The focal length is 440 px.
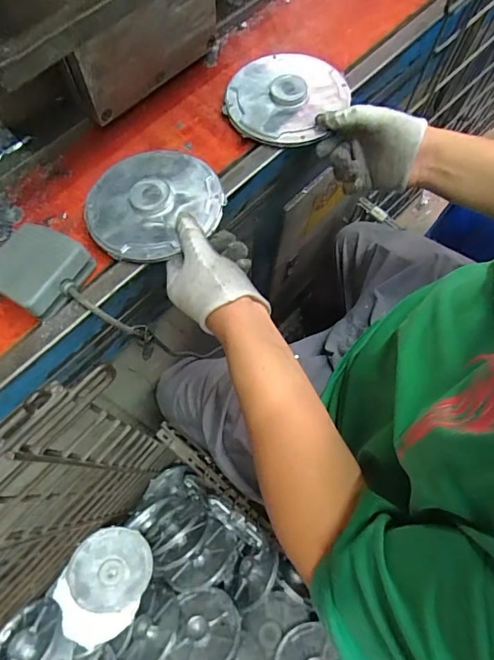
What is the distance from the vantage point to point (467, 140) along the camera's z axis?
1.535 ft

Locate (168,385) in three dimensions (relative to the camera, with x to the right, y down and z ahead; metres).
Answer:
(-0.124, 0.088, 0.693)

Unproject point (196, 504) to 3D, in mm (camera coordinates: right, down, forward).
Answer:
(-108, 367, 921)

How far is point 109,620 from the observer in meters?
0.753

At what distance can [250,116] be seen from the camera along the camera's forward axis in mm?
506

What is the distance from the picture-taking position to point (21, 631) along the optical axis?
0.714 m

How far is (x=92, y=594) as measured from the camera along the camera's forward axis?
74.4 cm

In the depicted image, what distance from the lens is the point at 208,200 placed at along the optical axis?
17.82 inches

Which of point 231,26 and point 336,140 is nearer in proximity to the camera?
point 336,140

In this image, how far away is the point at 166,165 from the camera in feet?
1.559

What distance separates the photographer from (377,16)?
60.3cm

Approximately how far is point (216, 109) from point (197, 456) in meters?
0.481

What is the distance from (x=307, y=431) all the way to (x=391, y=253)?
1.257 feet

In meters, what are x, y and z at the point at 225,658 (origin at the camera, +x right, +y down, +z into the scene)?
(-0.036, 0.548, 0.728)

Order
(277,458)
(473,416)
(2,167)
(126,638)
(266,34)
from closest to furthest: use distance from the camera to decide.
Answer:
1. (473,416)
2. (277,458)
3. (2,167)
4. (266,34)
5. (126,638)

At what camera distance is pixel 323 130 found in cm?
49.0

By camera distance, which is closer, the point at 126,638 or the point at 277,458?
the point at 277,458

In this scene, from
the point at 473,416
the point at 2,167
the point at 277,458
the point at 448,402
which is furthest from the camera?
the point at 2,167

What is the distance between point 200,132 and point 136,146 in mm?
76

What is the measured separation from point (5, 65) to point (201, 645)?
0.858 m

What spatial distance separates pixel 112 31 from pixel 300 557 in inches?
18.84

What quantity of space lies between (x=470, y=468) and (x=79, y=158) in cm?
48.9
